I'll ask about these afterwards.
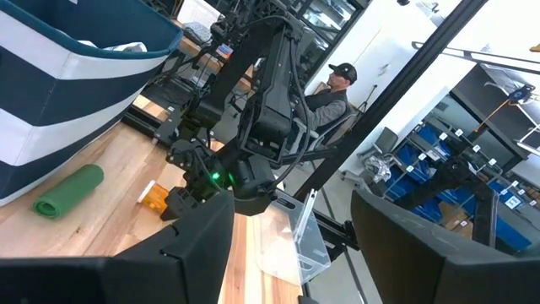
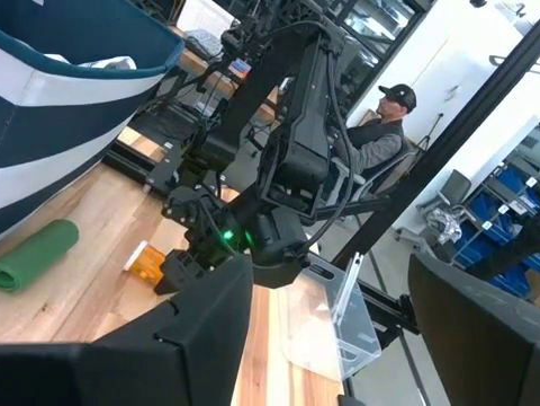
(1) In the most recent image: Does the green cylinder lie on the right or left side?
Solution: left
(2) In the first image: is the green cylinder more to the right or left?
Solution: left
